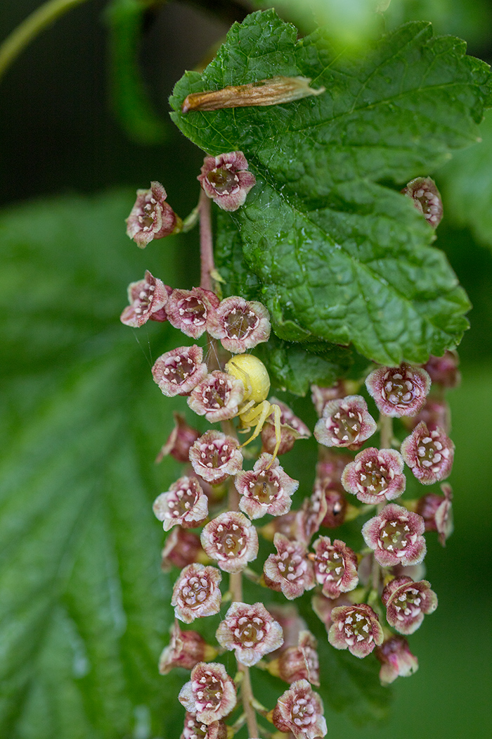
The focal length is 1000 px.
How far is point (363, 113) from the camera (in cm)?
10.2
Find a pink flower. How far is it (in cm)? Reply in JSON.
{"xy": [289, 568], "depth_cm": 10.5}
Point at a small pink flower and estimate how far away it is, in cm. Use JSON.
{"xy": [266, 488], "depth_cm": 10.4}
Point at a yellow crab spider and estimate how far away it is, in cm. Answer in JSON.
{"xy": [254, 395], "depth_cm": 10.5}
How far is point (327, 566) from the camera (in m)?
0.105
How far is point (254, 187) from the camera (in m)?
0.107
